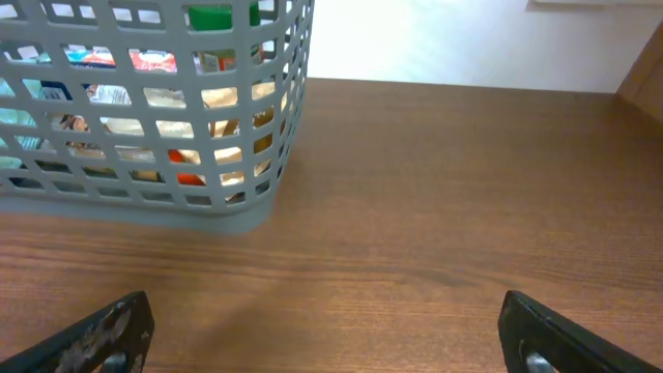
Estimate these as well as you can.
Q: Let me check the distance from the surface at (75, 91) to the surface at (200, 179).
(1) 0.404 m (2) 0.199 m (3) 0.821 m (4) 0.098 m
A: 4
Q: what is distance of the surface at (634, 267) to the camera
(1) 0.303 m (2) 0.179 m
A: 1
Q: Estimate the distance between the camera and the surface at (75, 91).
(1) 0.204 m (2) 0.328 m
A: 1
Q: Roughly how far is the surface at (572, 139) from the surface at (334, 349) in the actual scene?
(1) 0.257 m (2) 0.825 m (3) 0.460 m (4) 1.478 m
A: 3
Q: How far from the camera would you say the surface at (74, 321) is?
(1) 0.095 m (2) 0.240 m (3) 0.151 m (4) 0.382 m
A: 2
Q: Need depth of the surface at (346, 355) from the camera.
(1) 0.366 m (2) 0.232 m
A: 2
